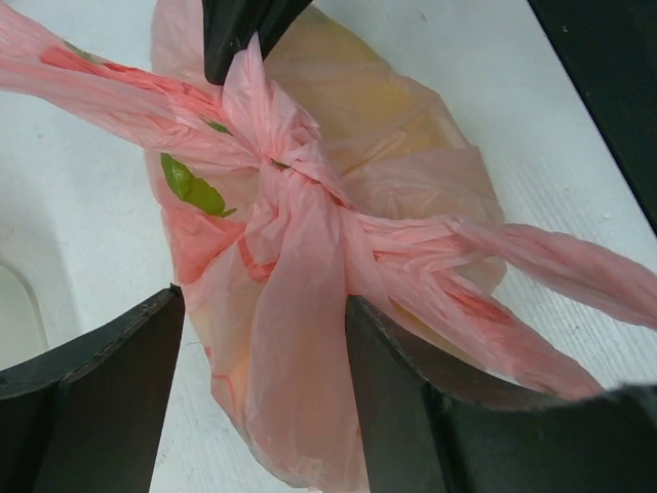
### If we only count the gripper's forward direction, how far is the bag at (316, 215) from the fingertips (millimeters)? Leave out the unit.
27

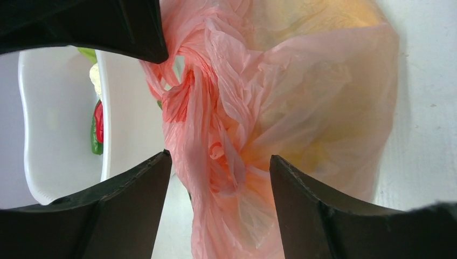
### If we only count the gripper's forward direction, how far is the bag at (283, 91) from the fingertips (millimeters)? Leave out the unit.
44

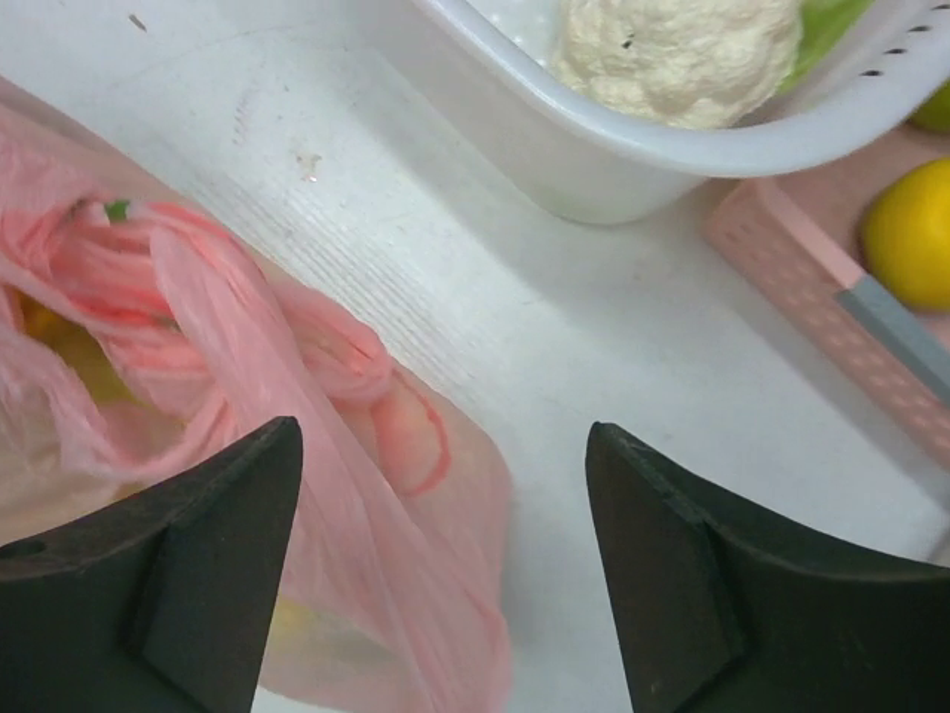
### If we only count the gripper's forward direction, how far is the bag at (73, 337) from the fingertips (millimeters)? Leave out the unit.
57

